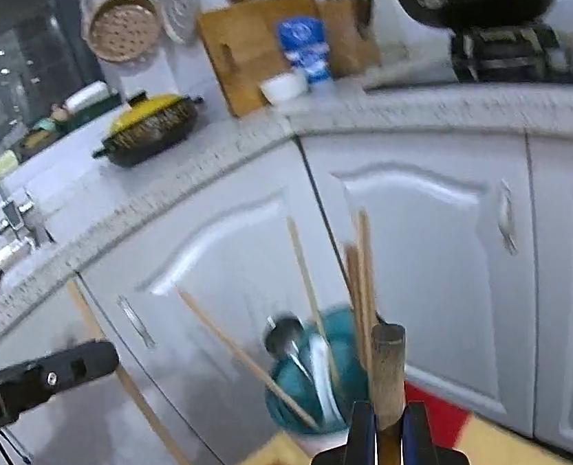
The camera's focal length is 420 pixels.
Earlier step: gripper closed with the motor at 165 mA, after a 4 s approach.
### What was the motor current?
165 mA

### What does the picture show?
A tilted view of a kitchen with pale cabinets and a speckled counter, with a teal container of sticks and utensils in front and dark gripper parts at the edges.

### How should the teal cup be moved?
Keep it upright and move slowly

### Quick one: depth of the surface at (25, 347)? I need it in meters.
Approx. 0.545 m.

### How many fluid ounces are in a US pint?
There are 16 fluid ounces in a US pint.

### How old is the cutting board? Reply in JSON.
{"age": null, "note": "can't tell from the photo"}

